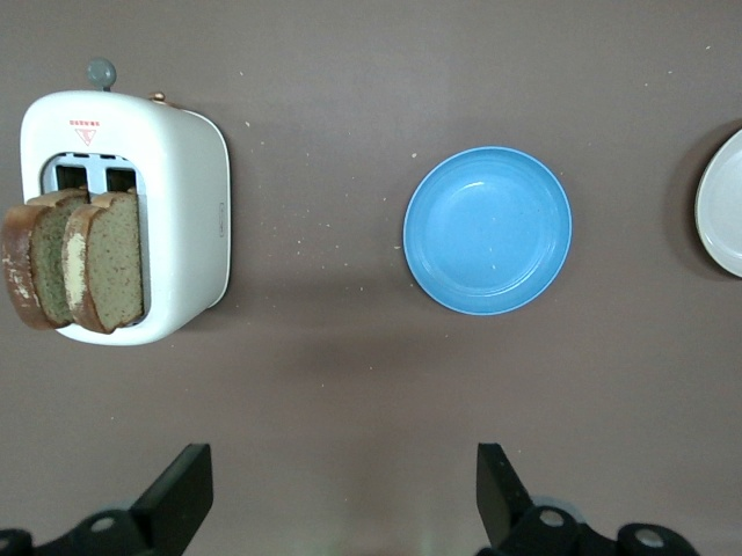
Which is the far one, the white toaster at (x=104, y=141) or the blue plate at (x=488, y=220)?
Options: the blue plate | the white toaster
the blue plate

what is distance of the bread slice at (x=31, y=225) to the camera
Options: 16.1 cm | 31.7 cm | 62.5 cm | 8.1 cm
31.7 cm

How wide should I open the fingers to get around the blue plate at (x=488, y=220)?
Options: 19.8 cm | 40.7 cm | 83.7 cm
19.8 cm

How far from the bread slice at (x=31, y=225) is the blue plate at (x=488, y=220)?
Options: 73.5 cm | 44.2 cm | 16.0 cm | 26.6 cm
44.2 cm

